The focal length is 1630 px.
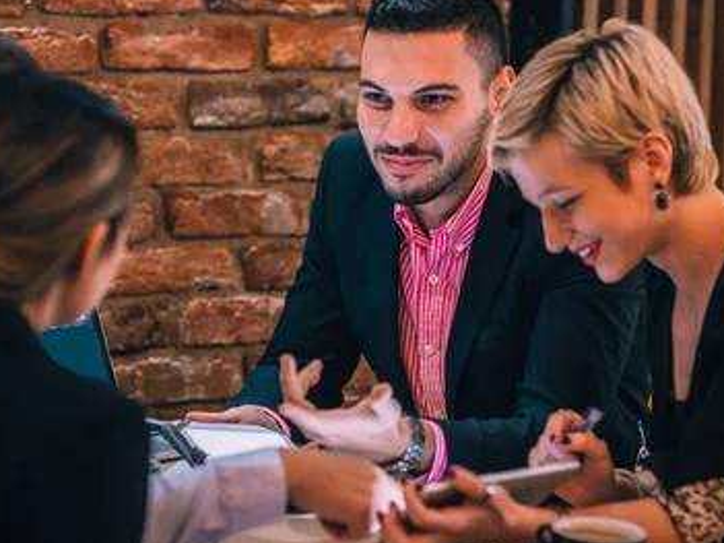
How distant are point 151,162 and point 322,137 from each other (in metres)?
0.35

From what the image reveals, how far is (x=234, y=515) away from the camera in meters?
1.58

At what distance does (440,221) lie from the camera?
8.51 ft

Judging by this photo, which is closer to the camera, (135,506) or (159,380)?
(135,506)

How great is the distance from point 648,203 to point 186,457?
663 mm

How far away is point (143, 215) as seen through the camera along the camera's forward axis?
305 centimetres

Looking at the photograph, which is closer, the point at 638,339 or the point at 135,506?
the point at 135,506

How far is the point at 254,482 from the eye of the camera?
5.20 feet

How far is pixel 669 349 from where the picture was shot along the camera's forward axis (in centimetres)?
196

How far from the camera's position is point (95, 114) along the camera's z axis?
1318 mm

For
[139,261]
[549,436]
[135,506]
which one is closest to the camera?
[135,506]

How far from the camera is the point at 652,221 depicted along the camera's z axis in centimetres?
186

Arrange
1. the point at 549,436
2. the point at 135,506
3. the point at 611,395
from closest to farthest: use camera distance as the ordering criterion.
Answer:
the point at 135,506
the point at 549,436
the point at 611,395

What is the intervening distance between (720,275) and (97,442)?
2.79 ft

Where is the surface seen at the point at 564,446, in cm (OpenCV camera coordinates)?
(23, 20, 187)

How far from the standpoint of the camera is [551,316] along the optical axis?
7.99 ft

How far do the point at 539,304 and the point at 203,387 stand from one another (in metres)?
0.88

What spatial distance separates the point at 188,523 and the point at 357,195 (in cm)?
118

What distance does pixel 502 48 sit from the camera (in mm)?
2645

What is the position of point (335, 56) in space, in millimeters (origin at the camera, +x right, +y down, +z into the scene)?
(-52, -417, 3167)

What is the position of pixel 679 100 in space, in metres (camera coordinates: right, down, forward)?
(0.36, -0.19, 1.84)

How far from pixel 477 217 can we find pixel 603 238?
0.71m

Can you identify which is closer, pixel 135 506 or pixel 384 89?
pixel 135 506
